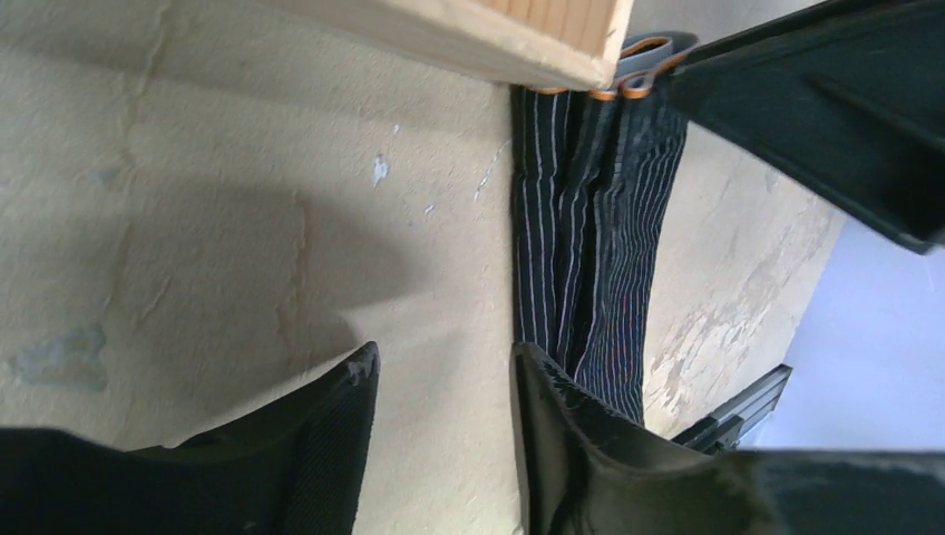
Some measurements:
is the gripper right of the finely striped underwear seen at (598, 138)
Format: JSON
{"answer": false}

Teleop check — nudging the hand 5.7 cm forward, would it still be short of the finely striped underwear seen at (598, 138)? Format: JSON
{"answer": true}

